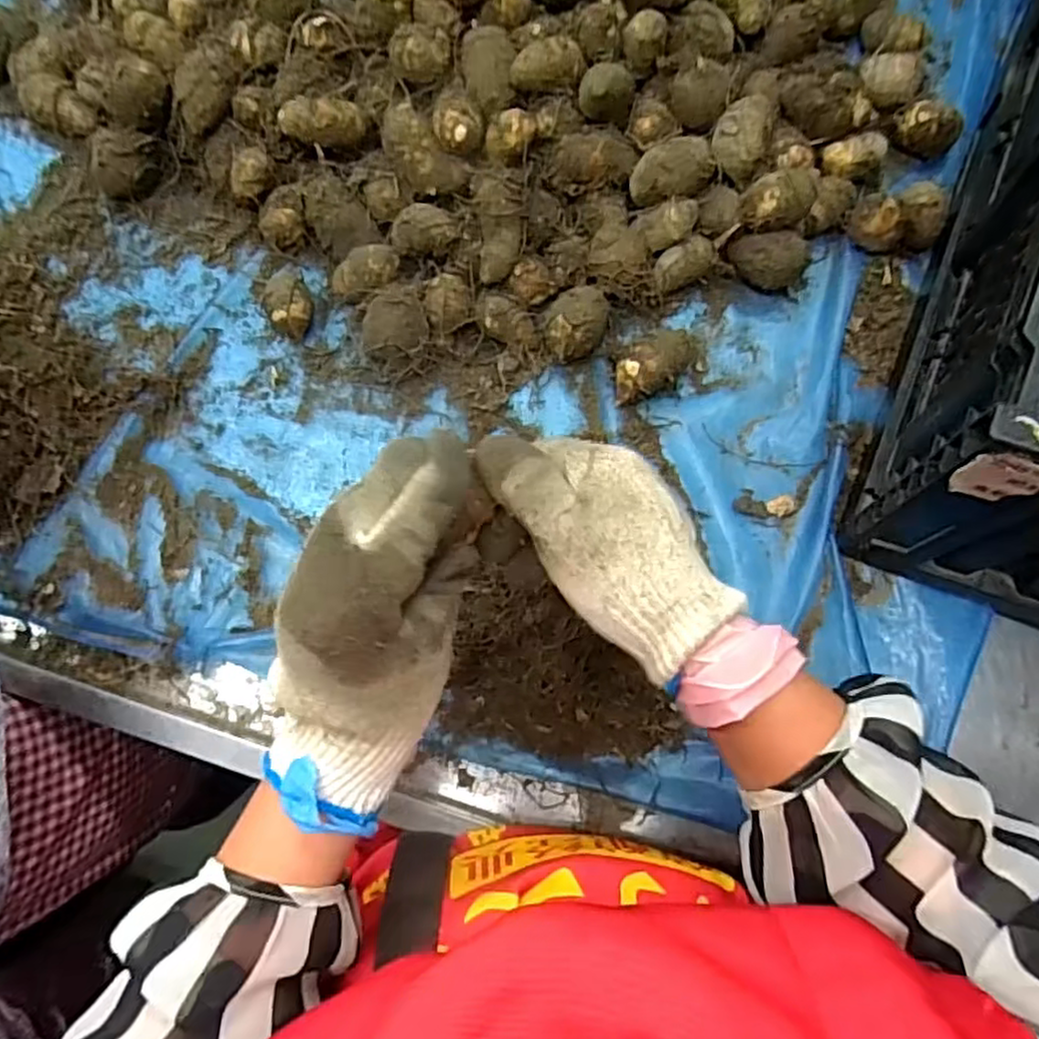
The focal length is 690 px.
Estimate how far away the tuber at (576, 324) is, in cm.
48.0
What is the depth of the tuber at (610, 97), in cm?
45.9
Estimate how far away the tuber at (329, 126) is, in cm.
47.3
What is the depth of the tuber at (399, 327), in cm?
48.4
